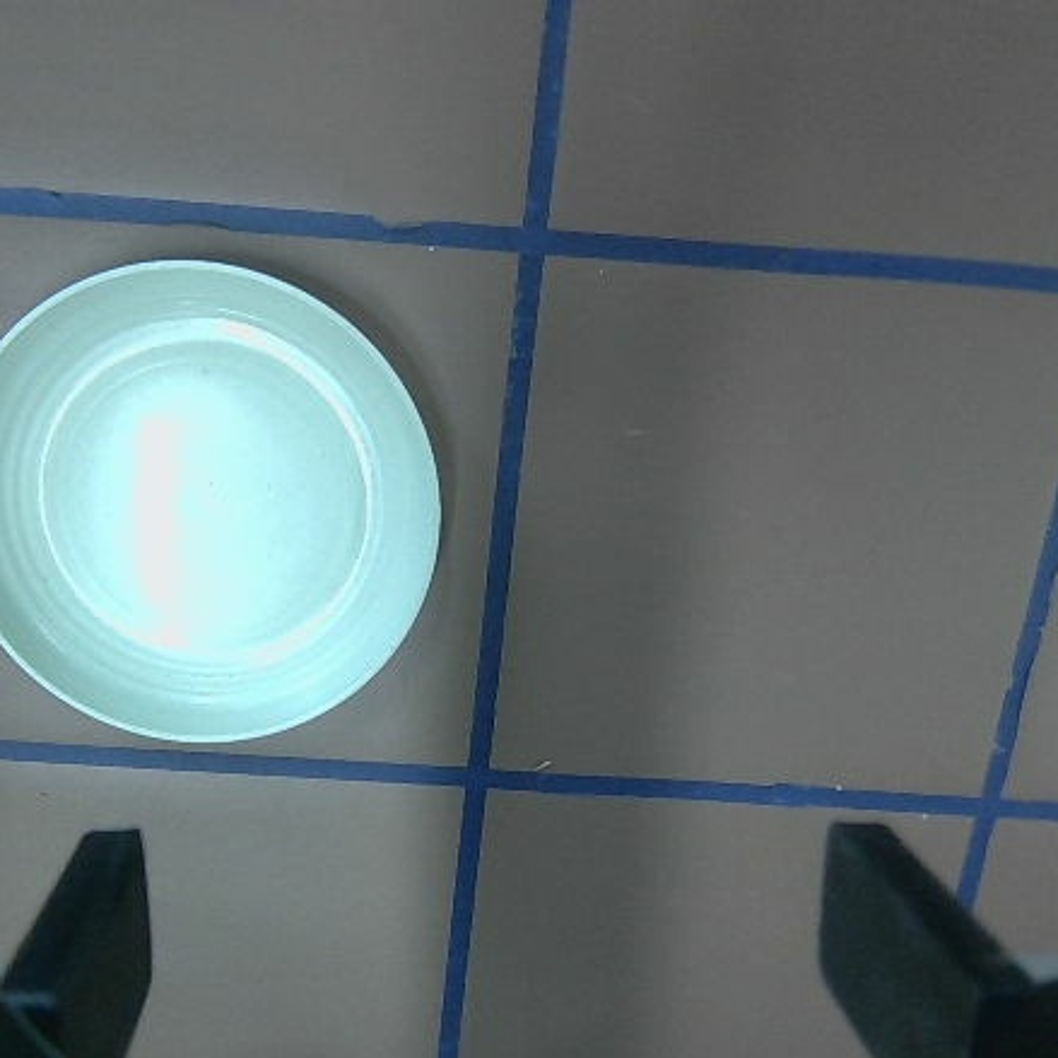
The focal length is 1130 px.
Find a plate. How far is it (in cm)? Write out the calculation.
Position in the image: (194, 495)
Edge pixels: (194, 261), (194, 741)
Apparent size = 741 − 261 = 480 px
Real size ≈ 19.7 cm
Distance from the camera = focal length × real size ÷ apparent size = 1130 × 19.7 ÷ 480 = 46.4 cm
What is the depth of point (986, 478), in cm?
47.7
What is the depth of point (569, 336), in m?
0.46
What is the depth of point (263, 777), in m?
0.51
